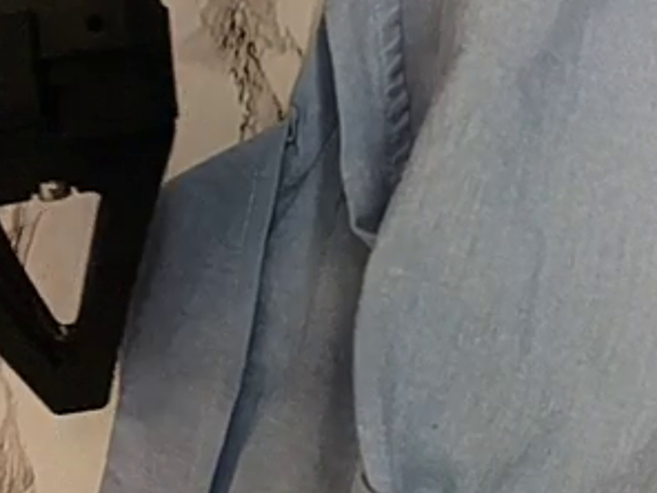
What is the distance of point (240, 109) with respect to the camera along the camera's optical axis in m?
0.216

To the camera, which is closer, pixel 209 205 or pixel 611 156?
pixel 611 156

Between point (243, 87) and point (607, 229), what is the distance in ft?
0.419

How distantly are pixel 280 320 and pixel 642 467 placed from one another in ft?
0.275

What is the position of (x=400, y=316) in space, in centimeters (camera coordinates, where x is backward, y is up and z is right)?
(-11.8, -1.1, 1.1)

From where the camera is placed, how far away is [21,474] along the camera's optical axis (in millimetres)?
231

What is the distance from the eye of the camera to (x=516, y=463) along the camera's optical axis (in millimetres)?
116

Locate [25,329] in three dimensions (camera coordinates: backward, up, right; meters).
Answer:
(-0.153, -0.019, -0.065)

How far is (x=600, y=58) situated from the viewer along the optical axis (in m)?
0.129

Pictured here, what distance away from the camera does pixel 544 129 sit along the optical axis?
12.4 centimetres

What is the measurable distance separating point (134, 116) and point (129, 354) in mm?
93

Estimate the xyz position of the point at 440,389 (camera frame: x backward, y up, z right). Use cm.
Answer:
(-11.7, -2.3, 1.8)

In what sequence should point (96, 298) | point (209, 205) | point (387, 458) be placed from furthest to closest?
point (209, 205)
point (96, 298)
point (387, 458)

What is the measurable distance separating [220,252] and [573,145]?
0.090 m

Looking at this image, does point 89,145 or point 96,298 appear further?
point 96,298

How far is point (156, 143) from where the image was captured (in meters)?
0.130

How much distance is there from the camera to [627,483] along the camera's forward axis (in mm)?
113

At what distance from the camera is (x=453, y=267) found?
0.119 meters

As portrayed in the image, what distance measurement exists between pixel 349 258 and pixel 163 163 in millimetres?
45

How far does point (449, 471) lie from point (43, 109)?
8.6 centimetres

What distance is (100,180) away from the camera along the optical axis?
0.132 meters

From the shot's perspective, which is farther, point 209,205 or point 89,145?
point 209,205

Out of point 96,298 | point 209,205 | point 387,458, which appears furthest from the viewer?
point 209,205
